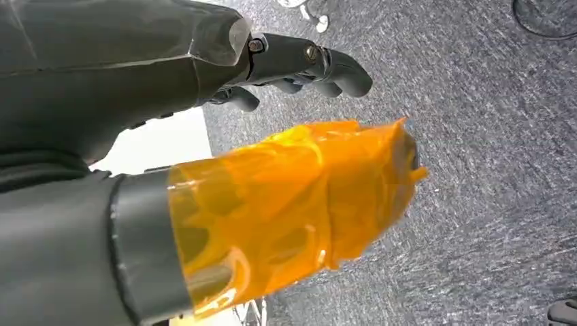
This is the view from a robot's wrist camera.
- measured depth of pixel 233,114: 132 centimetres
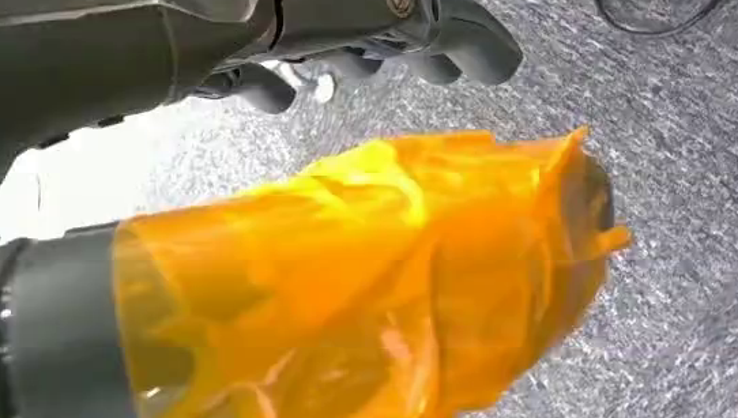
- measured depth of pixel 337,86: 96 centimetres
